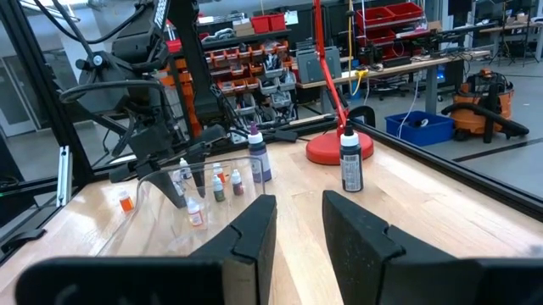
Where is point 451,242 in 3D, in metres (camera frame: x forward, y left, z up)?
(0.312, -0.206, -0.104)

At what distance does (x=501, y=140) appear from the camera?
243.4 cm

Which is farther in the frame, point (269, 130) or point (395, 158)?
point (269, 130)

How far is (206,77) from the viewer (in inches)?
26.16

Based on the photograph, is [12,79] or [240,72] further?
[12,79]

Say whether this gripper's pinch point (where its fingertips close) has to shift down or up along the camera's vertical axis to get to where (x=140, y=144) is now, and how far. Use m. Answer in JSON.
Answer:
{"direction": "up", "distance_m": 0.030}

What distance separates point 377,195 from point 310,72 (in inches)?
81.31

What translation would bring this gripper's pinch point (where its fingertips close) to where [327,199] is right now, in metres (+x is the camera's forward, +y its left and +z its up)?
(-0.013, -0.008, 0.002)

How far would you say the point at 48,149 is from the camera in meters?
3.746

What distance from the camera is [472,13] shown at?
380.8 cm

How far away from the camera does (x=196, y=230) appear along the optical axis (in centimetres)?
42.6

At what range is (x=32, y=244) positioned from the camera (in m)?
0.479

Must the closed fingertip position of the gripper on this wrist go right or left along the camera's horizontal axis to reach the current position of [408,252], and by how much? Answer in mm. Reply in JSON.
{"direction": "right", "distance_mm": 19}

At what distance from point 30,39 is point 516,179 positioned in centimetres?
258.6

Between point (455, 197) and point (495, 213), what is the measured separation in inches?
2.13

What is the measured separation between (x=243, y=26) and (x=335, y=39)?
8.794 ft

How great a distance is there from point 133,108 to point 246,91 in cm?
205.6

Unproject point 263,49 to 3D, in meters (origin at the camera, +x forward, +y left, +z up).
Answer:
(2.252, 0.082, 0.855)

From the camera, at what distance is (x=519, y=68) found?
14.052ft

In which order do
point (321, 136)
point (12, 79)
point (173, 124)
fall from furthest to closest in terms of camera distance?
point (12, 79) > point (321, 136) > point (173, 124)

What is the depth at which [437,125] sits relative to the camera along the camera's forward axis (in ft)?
8.218

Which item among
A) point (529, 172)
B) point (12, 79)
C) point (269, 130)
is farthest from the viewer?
point (12, 79)

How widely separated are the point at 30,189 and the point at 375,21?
4.546m

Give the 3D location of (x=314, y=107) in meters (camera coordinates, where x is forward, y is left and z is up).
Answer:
(2.991, -0.449, 0.501)

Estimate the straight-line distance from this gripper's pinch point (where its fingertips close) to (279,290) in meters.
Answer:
0.227

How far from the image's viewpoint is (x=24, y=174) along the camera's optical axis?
120.08 inches

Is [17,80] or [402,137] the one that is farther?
[17,80]
